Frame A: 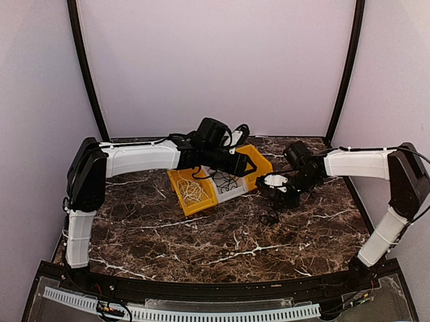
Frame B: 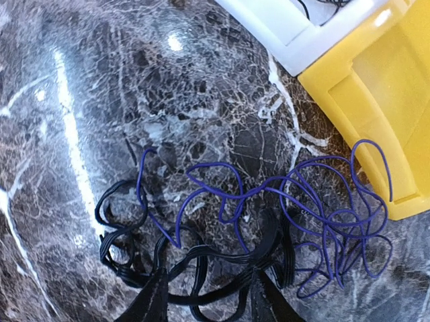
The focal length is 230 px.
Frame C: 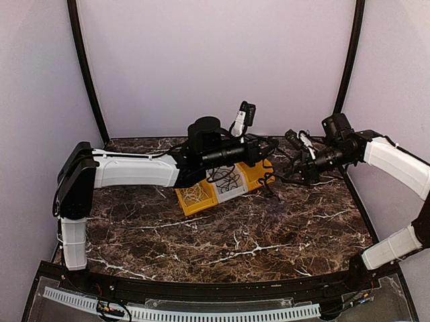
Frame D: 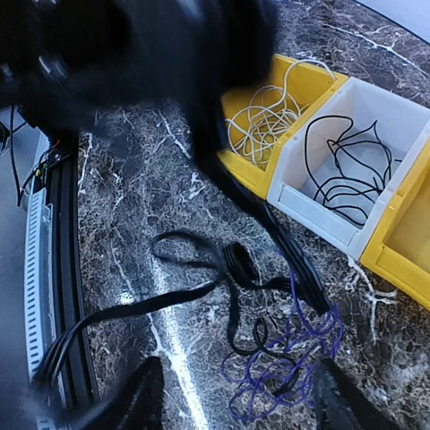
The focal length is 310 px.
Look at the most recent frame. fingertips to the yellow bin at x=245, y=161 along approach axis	28 centimeters
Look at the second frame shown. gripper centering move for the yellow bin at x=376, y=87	Right: 13 centimeters; up: 8 centimeters
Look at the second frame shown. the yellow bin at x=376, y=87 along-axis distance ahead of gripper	9 centimeters
